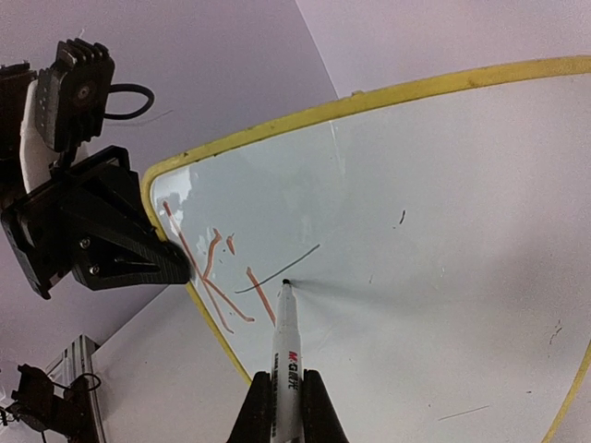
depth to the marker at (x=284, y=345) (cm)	10
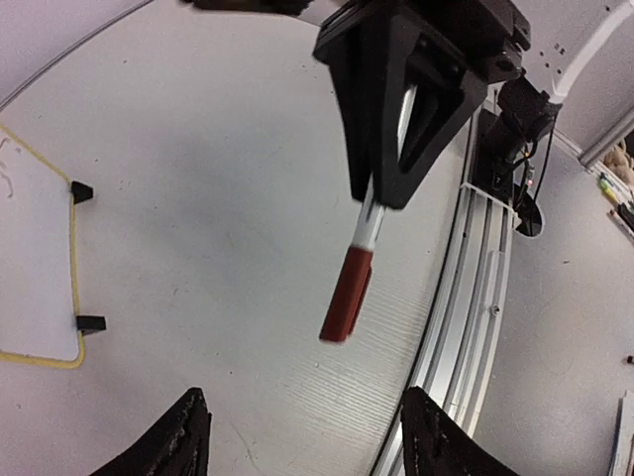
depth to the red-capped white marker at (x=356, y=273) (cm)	14
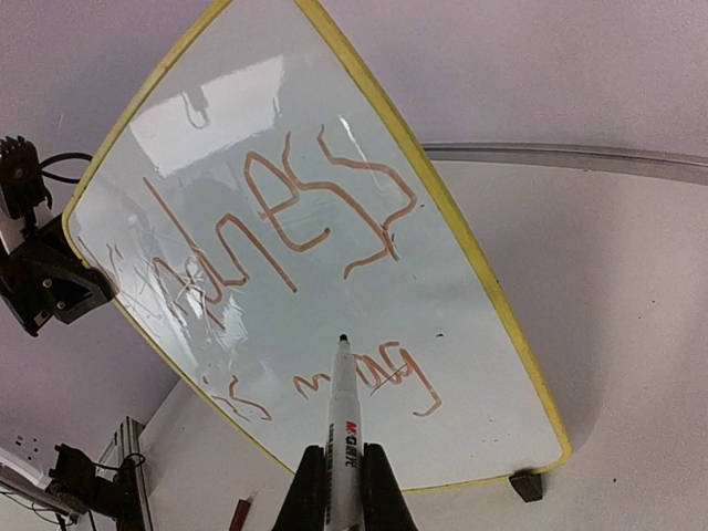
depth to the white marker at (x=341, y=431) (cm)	10
